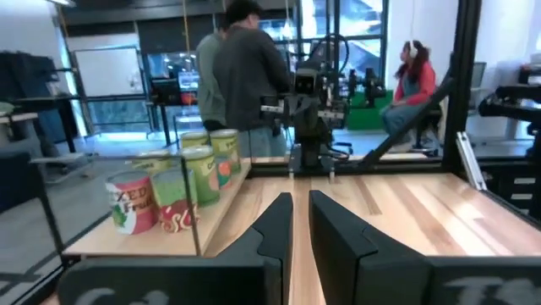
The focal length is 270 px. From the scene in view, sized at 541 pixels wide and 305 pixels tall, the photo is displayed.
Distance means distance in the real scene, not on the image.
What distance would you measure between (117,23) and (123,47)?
341mm

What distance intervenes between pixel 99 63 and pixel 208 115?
276.4cm

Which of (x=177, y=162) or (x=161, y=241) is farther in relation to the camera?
(x=177, y=162)

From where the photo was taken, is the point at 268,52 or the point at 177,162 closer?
the point at 177,162

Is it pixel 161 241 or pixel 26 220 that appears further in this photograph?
pixel 26 220

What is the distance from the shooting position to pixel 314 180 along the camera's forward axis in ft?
2.344

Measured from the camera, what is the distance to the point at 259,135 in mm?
1332

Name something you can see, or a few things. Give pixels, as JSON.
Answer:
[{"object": "standing person", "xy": [245, 76]}]

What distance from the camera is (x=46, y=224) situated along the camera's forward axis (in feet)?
7.177

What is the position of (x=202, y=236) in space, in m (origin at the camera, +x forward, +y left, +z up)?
(0.400, 0.103, -0.119)

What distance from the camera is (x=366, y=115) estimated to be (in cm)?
374.5

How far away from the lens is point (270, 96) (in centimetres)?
58.8

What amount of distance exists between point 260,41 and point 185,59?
9.400 feet

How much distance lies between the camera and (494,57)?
3518 millimetres

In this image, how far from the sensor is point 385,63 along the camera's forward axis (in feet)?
13.357

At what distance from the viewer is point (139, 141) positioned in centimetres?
394.3

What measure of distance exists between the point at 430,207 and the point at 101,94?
14.644 feet

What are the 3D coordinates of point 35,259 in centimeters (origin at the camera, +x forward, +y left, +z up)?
(175.8, 153.8, -67.7)
